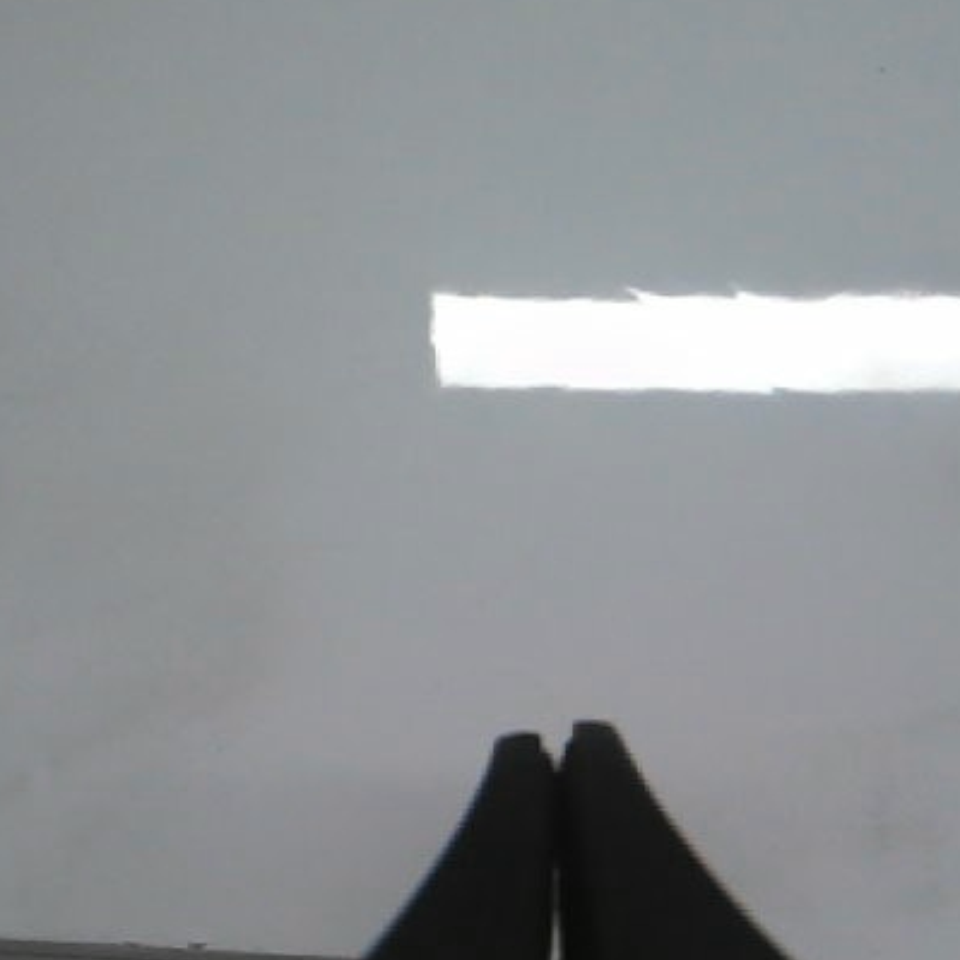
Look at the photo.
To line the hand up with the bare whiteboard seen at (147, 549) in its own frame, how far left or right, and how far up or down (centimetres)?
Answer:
left: 9.5 cm, down: 3.7 cm
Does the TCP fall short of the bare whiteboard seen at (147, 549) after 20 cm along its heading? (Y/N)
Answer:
N
